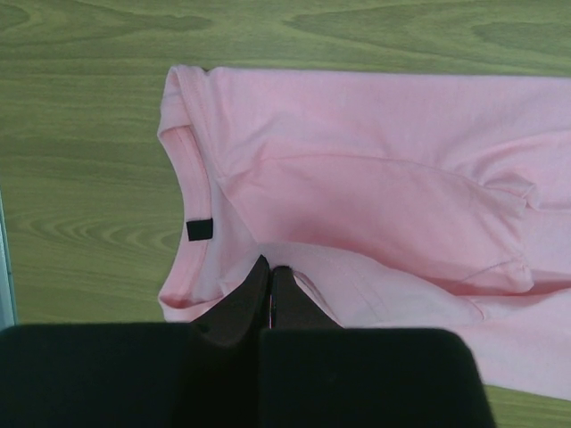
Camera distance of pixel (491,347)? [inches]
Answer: 10.8
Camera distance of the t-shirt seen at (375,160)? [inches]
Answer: 9.7
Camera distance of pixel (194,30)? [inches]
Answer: 9.4
